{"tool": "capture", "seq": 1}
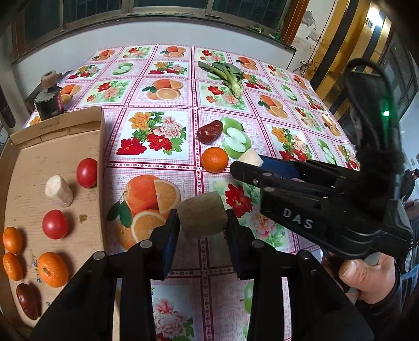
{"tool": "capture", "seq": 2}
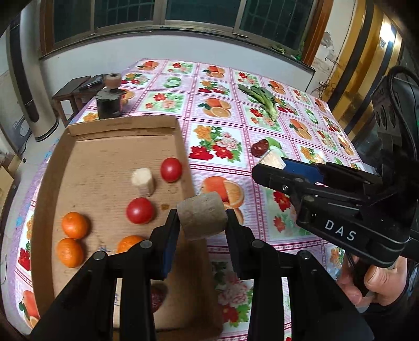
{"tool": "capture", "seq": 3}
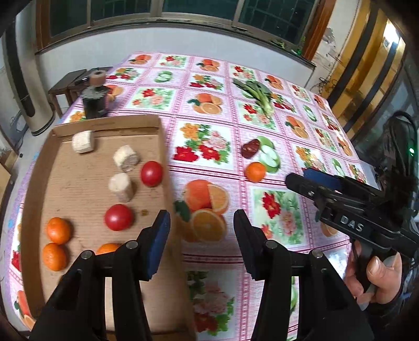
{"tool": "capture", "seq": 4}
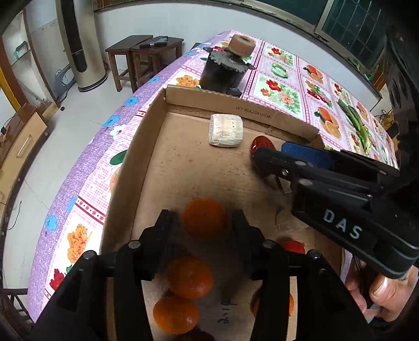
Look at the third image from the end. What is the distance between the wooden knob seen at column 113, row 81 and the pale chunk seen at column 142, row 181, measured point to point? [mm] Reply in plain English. About 208mm apart.
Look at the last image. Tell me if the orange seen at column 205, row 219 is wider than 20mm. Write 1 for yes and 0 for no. 1
